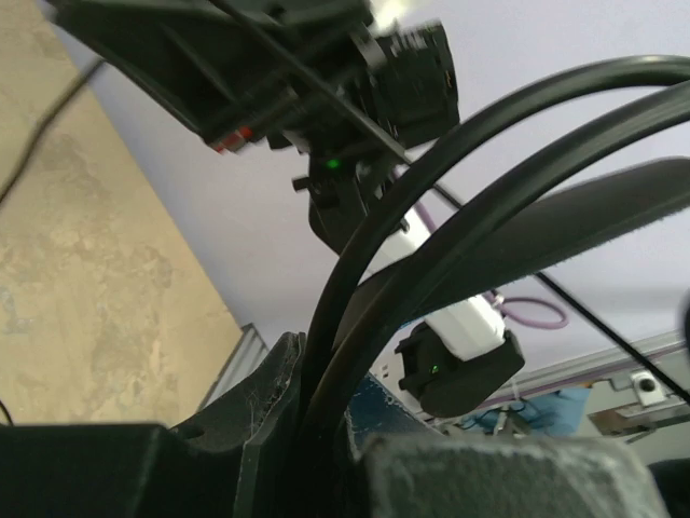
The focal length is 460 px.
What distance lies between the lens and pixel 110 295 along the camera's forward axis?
617 millimetres

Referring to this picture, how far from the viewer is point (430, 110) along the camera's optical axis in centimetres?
30.0

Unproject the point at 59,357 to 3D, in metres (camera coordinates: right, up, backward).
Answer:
(-0.322, -0.111, -0.517)

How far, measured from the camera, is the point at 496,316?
464mm

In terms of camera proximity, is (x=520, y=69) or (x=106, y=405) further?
(x=520, y=69)

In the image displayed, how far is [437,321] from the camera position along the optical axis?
0.437 m

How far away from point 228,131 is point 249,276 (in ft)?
2.126

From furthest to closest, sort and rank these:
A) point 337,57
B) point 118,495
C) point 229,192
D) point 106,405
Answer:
point 229,192, point 106,405, point 337,57, point 118,495

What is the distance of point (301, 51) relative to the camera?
8.61 inches

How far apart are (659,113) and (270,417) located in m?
0.080

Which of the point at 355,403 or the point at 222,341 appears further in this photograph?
the point at 222,341

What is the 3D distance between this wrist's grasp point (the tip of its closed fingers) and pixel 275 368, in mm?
43

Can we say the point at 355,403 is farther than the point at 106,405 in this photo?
No

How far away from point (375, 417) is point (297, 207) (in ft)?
2.377

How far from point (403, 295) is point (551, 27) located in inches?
27.63

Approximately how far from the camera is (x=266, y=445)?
0.061m

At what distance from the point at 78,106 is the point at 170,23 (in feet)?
2.047

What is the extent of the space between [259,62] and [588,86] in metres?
0.163

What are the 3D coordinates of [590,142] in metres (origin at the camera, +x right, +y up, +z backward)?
(0.038, 0.018, -0.072)

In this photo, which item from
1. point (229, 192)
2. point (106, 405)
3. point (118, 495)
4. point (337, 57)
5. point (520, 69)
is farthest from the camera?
point (229, 192)

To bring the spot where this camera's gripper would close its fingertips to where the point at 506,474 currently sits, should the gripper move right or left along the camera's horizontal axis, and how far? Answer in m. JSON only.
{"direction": "right", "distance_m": 0.019}

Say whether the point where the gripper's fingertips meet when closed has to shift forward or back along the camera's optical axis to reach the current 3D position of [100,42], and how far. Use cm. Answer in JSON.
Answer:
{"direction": "forward", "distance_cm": 2.8}

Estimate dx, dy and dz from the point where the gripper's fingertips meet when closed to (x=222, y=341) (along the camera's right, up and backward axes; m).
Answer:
(-0.208, -0.119, -0.664)

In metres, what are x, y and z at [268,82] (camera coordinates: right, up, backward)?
(-0.036, 0.083, -0.219)

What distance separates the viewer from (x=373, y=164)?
328 mm

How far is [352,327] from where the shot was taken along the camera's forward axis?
91 millimetres

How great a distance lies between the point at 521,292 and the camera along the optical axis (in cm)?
80.5
